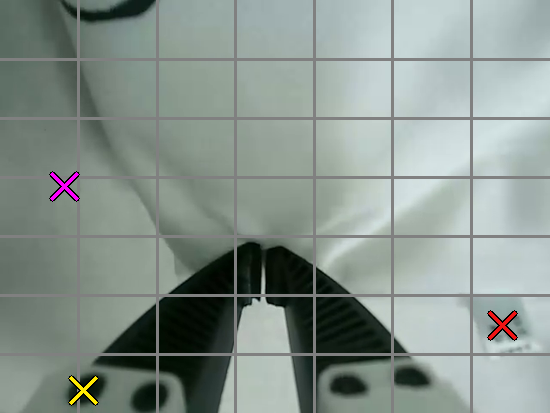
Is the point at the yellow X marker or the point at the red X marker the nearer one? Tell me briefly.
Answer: Looks like the point at the yellow X marker.
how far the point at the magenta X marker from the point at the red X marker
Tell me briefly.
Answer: roughly 165 millimeters
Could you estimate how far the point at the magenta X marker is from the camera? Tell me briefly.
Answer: About 127 millimeters from the camera.
